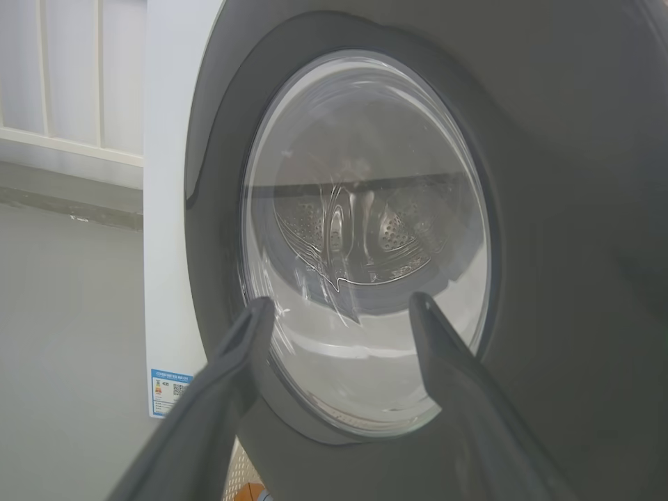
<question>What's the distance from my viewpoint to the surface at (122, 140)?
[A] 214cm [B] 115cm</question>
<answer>B</answer>
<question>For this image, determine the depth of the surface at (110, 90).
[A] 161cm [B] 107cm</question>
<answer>B</answer>
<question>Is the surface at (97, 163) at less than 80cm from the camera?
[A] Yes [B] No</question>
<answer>B</answer>
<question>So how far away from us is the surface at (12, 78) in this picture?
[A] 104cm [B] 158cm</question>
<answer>A</answer>
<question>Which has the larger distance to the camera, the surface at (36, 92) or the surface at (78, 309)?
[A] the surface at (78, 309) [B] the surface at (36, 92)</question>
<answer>B</answer>
